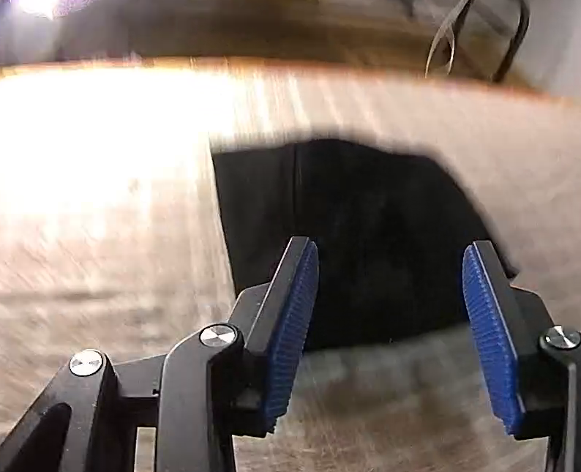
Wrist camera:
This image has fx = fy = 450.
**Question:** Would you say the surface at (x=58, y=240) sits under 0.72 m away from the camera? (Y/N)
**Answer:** Y

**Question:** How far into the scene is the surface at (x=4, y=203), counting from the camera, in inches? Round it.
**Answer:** 15 in

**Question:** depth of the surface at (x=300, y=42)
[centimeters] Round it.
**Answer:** 134 cm

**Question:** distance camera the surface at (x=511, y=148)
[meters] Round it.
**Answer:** 0.62 m

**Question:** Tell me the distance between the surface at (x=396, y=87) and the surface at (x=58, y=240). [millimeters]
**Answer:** 532 mm

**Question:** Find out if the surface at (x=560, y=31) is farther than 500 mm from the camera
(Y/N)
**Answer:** Y

